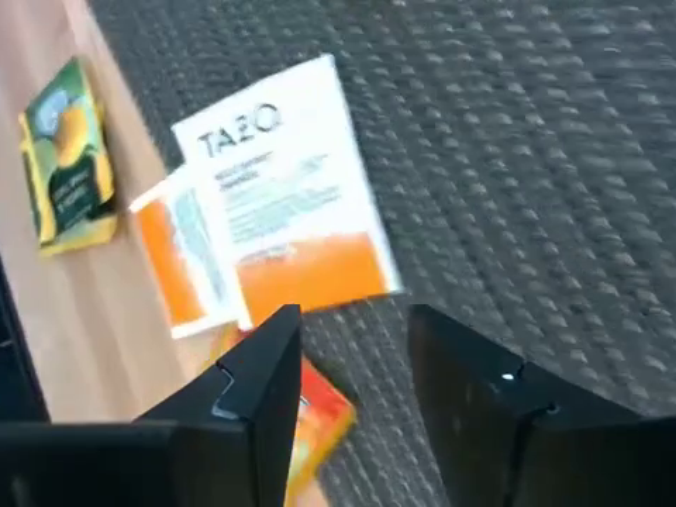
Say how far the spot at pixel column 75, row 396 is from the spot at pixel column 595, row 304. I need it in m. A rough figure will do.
roughly 0.27 m
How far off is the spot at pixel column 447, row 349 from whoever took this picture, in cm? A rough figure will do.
About 8 cm from the camera.
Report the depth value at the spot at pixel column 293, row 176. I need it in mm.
Somewhere near 159 mm.
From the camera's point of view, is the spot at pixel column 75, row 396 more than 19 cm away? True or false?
True
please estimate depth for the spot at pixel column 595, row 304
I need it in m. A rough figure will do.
Maybe 0.12 m.
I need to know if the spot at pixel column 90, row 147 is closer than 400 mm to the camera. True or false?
True
